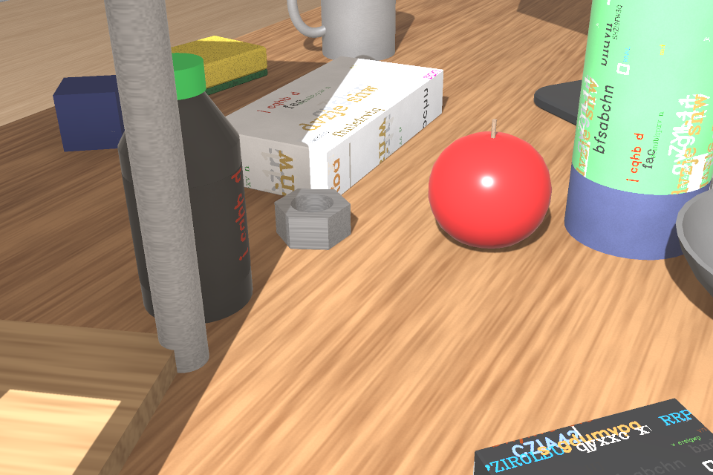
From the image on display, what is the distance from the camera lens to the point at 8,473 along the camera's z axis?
0.28m

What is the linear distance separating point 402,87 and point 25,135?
296 mm

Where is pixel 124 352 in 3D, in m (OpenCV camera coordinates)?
(-0.102, 0.050, 0.347)

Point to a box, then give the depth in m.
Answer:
[334, 124], 0.523 m

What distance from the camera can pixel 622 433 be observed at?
0.28m

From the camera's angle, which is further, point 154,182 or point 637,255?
point 637,255

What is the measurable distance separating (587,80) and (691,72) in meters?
0.05

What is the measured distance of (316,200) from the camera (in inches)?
18.56

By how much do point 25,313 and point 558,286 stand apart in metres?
0.27

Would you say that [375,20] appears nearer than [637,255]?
No

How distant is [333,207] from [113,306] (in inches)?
5.21

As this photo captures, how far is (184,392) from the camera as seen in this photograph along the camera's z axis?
341 millimetres

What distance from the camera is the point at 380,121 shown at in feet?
1.78

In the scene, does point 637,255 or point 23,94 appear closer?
point 637,255

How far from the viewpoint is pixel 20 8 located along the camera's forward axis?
384.4cm

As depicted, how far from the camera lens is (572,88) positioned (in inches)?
26.43

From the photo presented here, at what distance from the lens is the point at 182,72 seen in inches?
13.46

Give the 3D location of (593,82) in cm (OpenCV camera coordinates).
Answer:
(12.5, -8.2, 41.6)
